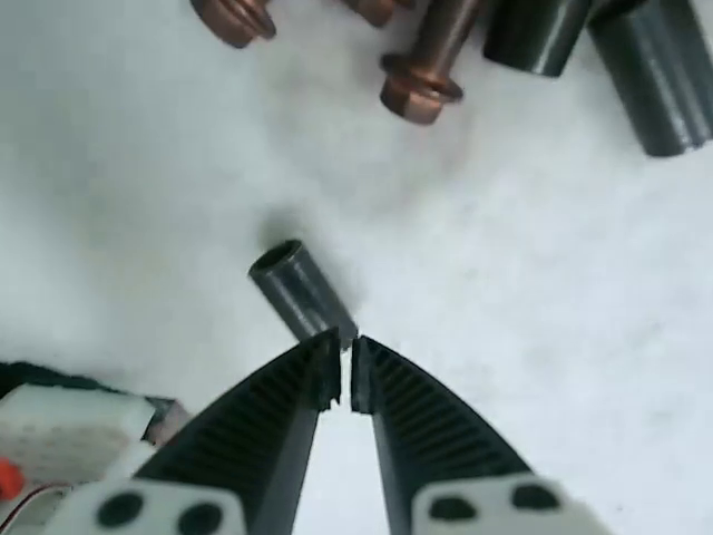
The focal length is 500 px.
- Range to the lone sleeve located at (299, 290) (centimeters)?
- Roughly 14.4 cm from the viewpoint.
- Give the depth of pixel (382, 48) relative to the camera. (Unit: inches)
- Looks like 4.9 in.
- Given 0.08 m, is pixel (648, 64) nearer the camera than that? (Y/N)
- N.
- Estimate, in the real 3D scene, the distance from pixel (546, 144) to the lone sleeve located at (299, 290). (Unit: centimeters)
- approx 7.8 cm
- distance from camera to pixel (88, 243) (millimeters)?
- 162 mm from the camera.
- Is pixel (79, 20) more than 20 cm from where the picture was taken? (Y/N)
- N.
